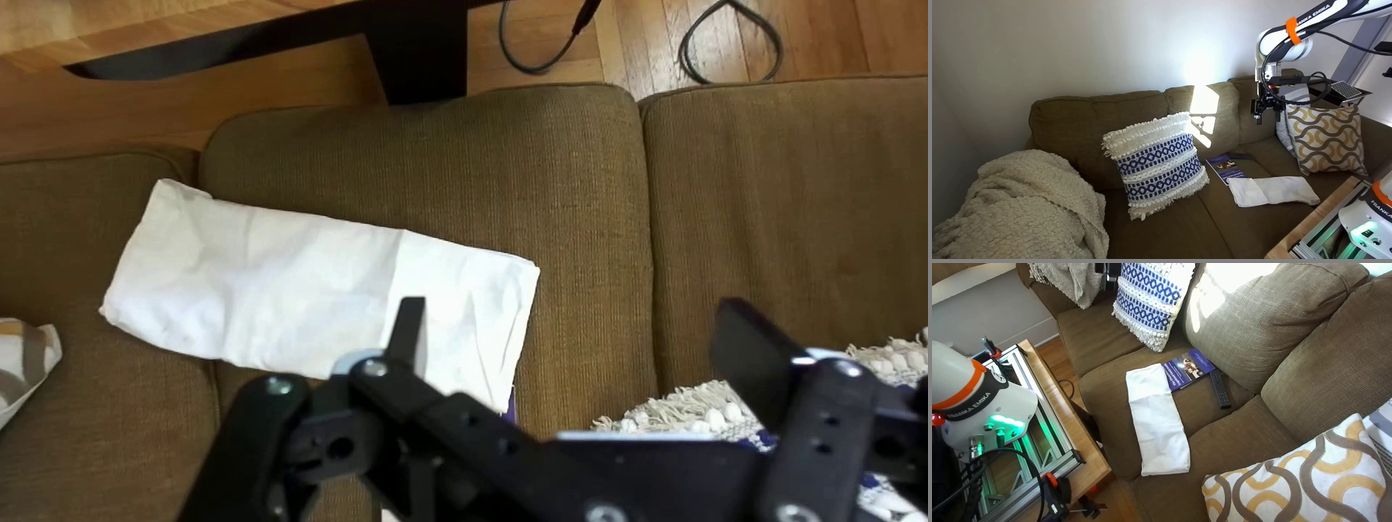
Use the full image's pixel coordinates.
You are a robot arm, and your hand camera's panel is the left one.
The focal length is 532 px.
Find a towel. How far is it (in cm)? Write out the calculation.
Position in the image: (311, 283)
Edges: (121, 256), (523, 340)
Apparent size = sqrt((523 - 121)^2 + (340 - 256)^2) = 411 px
Physical size: about 45.8 cm
Distance = focal length * physical size / apparent size = 532 * 45.8 / 411 = 59.3 cm
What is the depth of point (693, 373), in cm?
60.9
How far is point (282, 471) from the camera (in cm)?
8.8
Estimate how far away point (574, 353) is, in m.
0.611
